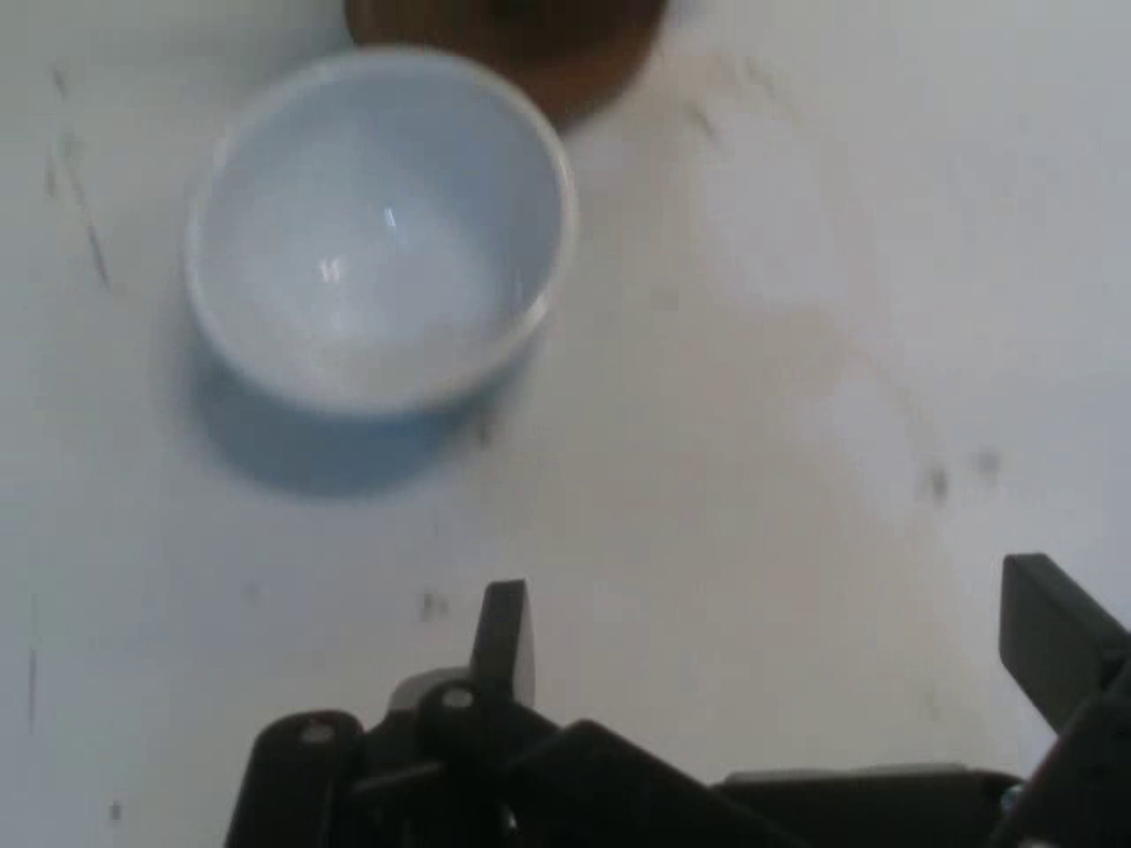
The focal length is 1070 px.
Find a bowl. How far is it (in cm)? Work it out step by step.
Location: (380, 228)
Endpoints: (296, 404), (467, 63)
Size in pixels = √((467 − 296)² + (404 − 63)²) = 381 px
Physical size ≈ 14.6 cm
Depth = focal length × physical size ÷ size in pixels = 1070 × 14.6 ÷ 381 = 41.0 cm
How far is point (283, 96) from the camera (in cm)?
40.9
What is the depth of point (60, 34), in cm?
52.4
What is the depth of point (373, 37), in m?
0.482
